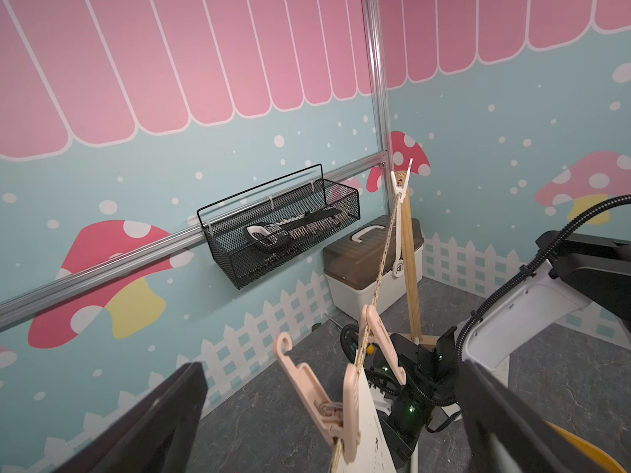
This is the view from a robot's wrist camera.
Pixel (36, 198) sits 47.8 centimetres from the camera.
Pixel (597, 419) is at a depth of 47.9 centimetres.
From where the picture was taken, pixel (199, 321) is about 68.9 centimetres away.
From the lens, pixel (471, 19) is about 60.7 centimetres away.
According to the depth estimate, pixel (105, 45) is 49.8 centimetres from the camera.
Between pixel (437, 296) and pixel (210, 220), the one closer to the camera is pixel (210, 220).
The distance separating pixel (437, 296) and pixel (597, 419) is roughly 43.2 centimetres.
